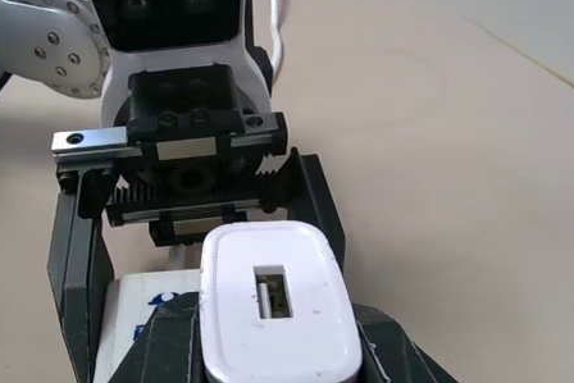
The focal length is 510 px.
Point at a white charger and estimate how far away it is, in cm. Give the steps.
Position in the image: (277, 324)
Edges: (208, 382), (357, 372)
Apparent size = √((357 - 208)² + (382 - 372)²) = 149 px
Physical size ≈ 2.0 cm
Depth = focal length · physical size / apparent size = 510 · 2.0 / 149 = 6.8 cm
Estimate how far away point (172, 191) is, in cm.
17.1
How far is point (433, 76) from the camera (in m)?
0.364
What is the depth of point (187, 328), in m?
0.080
